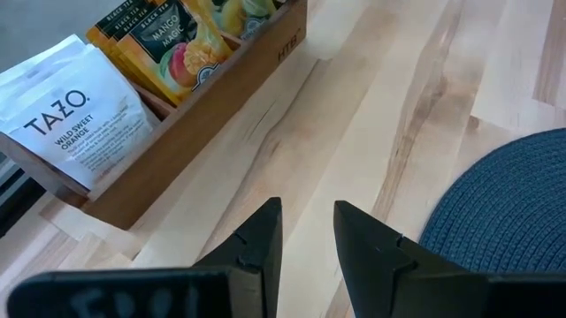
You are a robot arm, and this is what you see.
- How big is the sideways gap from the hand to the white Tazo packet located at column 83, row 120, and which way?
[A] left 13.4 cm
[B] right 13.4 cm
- [A]
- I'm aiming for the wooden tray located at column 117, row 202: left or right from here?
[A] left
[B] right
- [A]
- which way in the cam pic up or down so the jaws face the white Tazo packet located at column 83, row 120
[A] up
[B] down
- [A]
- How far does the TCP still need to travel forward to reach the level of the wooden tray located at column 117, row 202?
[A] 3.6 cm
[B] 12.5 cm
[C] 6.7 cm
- [C]
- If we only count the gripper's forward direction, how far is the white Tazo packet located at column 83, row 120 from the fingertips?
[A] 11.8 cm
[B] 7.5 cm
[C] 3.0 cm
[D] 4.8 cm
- [B]
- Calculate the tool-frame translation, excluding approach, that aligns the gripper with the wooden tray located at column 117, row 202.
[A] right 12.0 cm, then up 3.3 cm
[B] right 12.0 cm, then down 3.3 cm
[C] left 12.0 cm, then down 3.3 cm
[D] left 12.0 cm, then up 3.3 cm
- [C]
